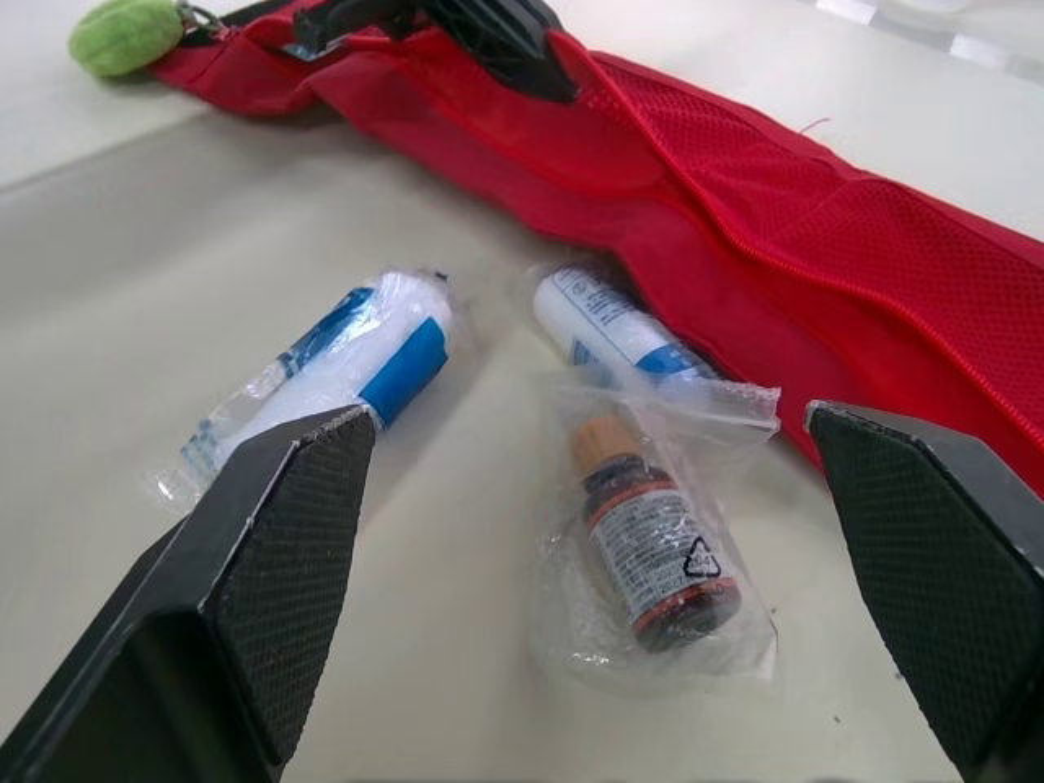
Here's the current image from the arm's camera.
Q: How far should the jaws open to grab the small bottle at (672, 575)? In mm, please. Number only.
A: 27
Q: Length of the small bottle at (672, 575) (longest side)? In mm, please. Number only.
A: 68
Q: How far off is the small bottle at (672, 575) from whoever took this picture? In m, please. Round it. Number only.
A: 0.16
